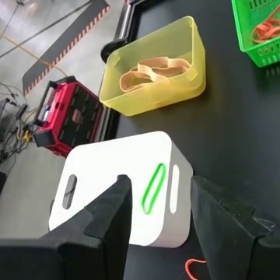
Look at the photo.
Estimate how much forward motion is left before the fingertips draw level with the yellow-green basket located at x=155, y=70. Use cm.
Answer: 38.7 cm
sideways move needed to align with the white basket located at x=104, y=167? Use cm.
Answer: Left 7.0 cm
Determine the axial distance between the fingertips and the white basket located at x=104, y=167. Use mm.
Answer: 291 mm
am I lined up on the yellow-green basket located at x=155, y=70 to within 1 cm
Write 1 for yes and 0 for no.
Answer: 0
